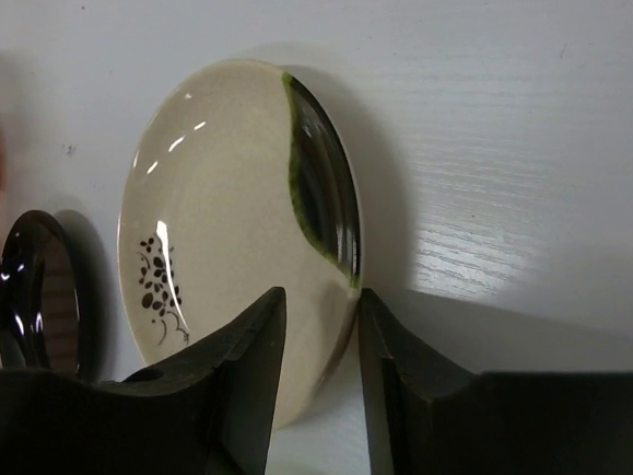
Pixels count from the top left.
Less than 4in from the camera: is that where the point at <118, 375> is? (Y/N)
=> N
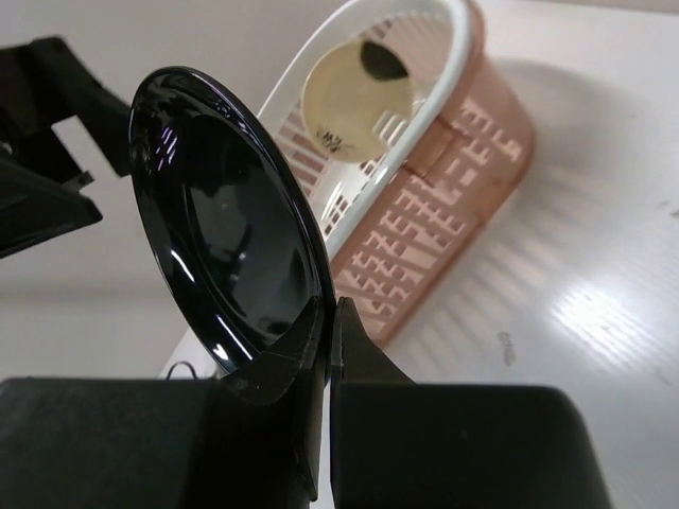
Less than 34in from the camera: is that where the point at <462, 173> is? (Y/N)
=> Y
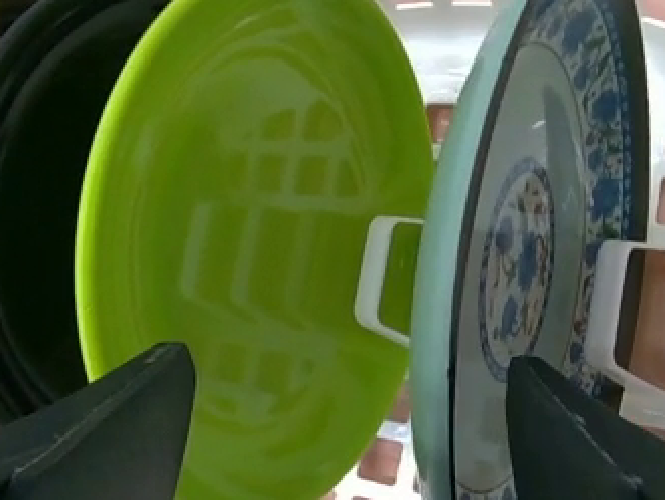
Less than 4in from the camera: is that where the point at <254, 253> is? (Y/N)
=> N
